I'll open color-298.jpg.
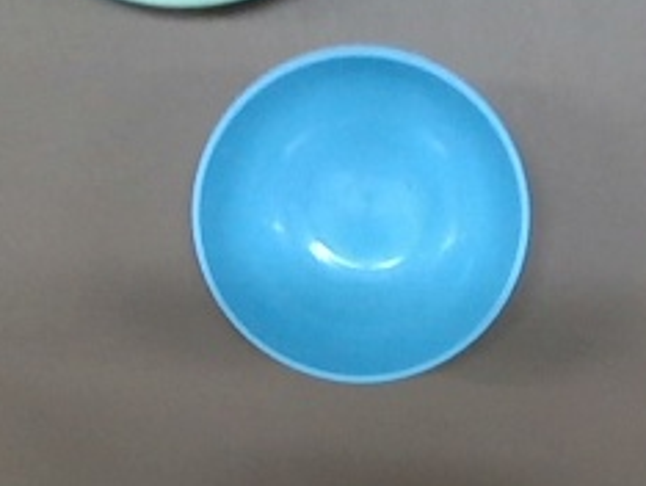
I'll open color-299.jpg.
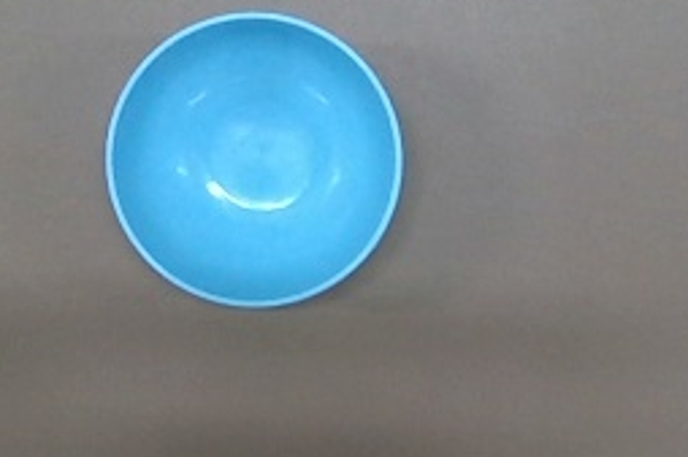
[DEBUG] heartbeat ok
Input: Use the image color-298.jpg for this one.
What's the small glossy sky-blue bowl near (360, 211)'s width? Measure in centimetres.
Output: 13.7 cm wide.
